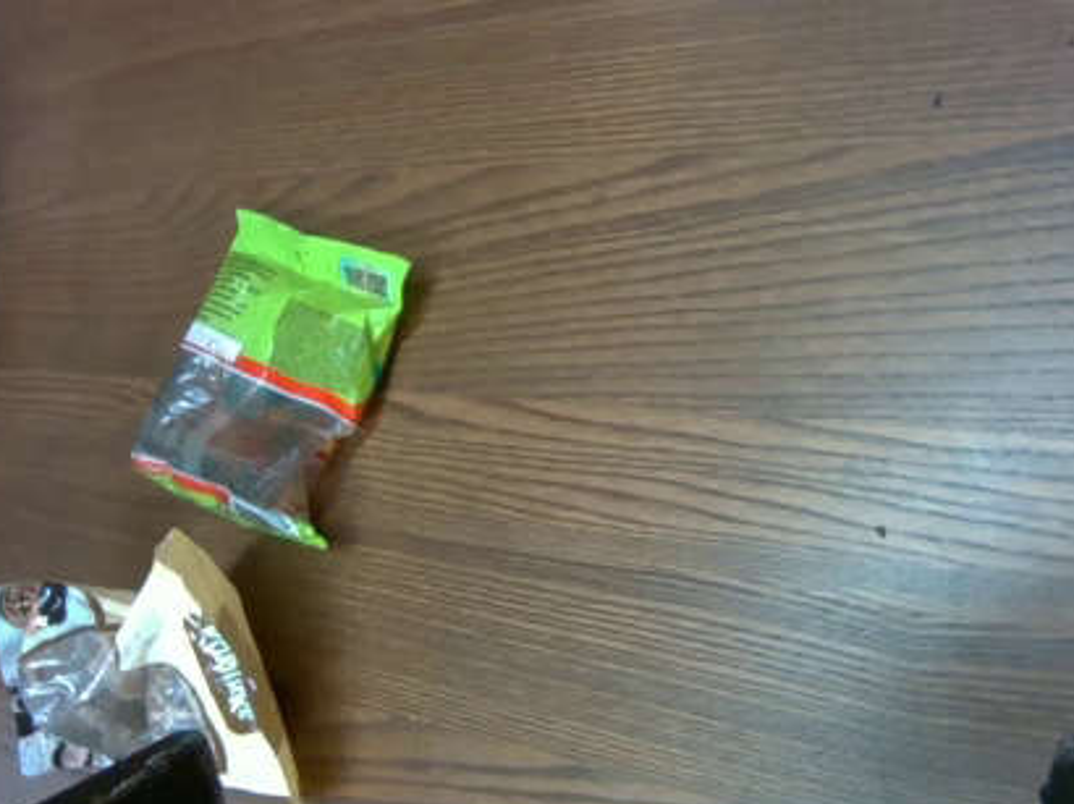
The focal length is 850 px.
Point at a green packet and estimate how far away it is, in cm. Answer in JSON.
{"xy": [258, 404], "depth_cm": 44.4}
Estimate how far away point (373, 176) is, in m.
0.468
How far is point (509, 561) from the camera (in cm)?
41.0
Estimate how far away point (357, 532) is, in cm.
44.8
